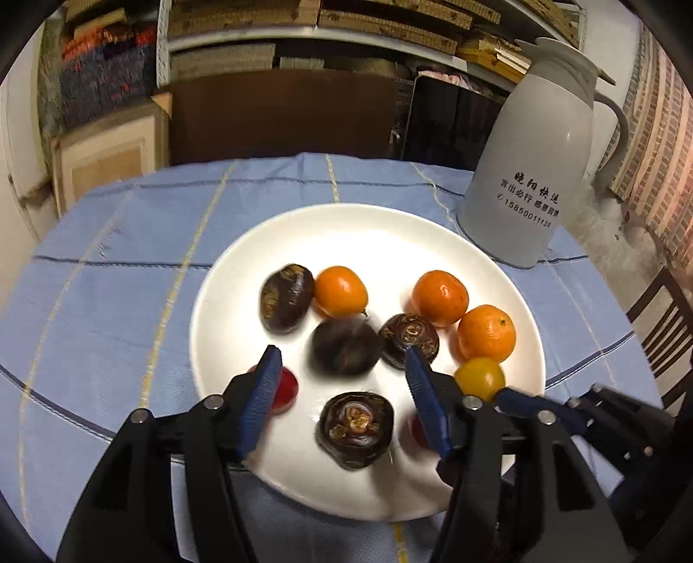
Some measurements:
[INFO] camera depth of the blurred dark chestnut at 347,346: 14.6 cm
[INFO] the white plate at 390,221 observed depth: 25.6 cm
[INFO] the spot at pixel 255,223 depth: 27.2 cm
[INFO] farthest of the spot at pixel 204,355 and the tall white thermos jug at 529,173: the tall white thermos jug at 529,173
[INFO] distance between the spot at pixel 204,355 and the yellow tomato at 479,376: 16.0 cm
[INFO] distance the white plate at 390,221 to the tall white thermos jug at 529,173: 16.8 cm
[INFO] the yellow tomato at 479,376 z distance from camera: 13.8 cm
